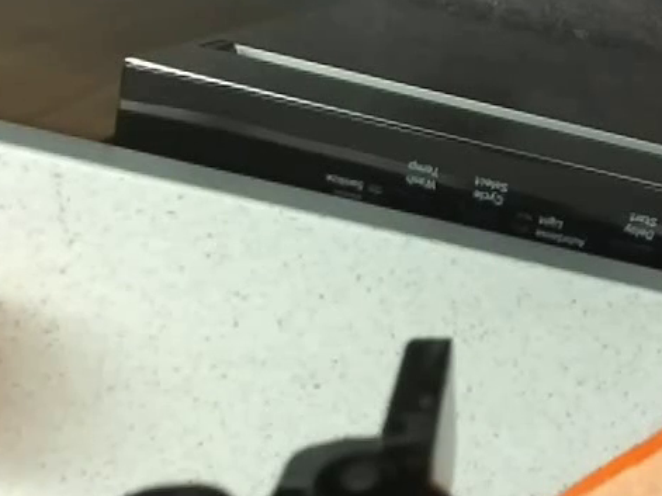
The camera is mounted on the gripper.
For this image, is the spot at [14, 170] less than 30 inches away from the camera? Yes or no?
Yes
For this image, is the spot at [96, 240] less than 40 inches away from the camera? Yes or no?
Yes
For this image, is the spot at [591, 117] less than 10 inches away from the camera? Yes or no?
No
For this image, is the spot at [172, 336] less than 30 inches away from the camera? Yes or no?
Yes
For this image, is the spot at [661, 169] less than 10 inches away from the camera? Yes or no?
No
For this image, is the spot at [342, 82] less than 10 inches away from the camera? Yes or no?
No
